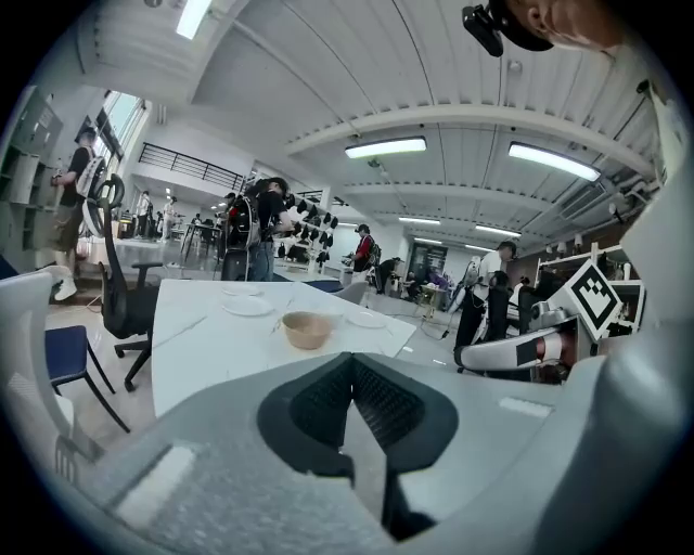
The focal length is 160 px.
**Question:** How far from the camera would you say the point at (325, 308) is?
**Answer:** Maybe 61.5 centimetres.

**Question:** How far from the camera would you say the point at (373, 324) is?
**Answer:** Maybe 54.0 centimetres.

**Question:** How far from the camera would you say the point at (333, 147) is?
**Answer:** Maybe 257.7 centimetres.

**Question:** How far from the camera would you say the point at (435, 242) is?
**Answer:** Maybe 488.1 centimetres.

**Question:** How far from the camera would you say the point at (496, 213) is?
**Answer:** Maybe 315.8 centimetres.

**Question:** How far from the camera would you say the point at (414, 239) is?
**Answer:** Maybe 514.9 centimetres.

